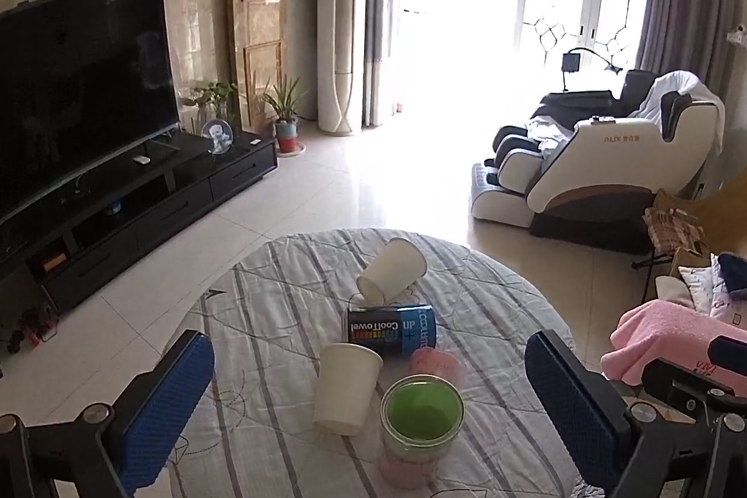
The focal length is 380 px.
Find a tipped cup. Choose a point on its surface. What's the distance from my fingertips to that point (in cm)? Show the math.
Where the fingertips would meet: at (365, 322), depth ≈ 13.1 cm
Tipped cup: at (391, 269), depth ≈ 52.0 cm
Ahead = object depth - fingertip depth = 52.0 - 13.1 = 38.9 cm
Right of the fingertips ≈ 3.5 cm
Down from the fingertips ≈ 2.8 cm
Distance = √(ahead² + right² + down²) = √(38.9² + 3.5² + 2.8²) = 39.2 cm
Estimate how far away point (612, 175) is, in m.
1.52
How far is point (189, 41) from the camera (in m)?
1.83
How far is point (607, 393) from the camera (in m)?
0.07
